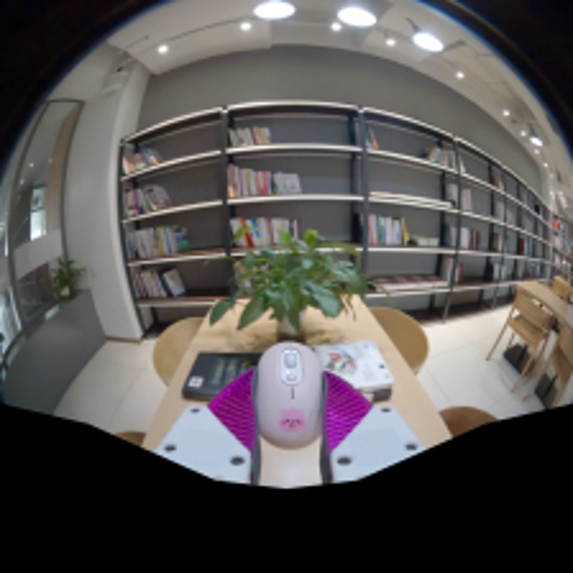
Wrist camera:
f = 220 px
**Find the real distance, not the image one, between the spot at pixel column 441, row 390 and the book located at column 361, row 367.
1. 1.31 metres 2. 4.38 metres 3. 2.93 metres 4. 1.96 metres**
1. 1.31 metres

**Where along the depth axis is the leafy green potted plant located at column 287, row 277, counting from the camera?
1. 0.37 metres 2. 0.58 metres 3. 0.23 metres 4. 0.15 metres**
2. 0.58 metres

**Find the depth of the light wooden tabletop located at column 379, row 336.
1. 6.56 metres 2. 0.74 metres 3. 3.17 metres 4. 1.53 metres**
2. 0.74 metres

**dist the light wooden tabletop located at column 379, row 336 to the leafy green potted plant located at column 287, row 277?
1. 0.10 metres 2. 0.42 metres 3. 0.26 metres 4. 0.16 metres**
2. 0.42 metres

**In this picture, how far from the camera is the book located at column 361, row 367?
1. 0.53 metres 2. 1.05 metres**
1. 0.53 metres

**Give the depth of the spot at pixel column 469, row 298 relative to the camera.
1. 2.30 metres 2. 4.06 metres 3. 1.31 metres 4. 7.16 metres**
1. 2.30 metres

